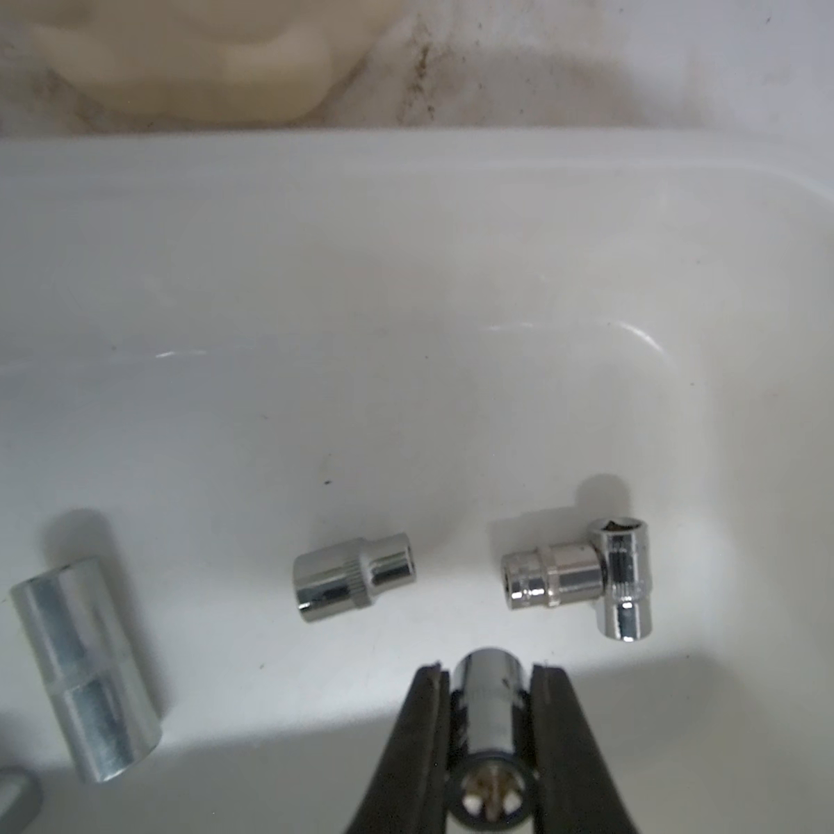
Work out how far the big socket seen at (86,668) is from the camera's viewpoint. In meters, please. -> Roughly 0.111 meters.
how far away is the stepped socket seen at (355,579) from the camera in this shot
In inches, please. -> Roughly 4.7 inches.
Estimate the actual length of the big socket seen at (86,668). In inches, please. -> Roughly 1.9 inches.
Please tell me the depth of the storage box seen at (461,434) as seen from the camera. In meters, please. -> Roughly 0.132 meters.
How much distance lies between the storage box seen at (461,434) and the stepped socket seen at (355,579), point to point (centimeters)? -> Roughly 4.5 centimeters.
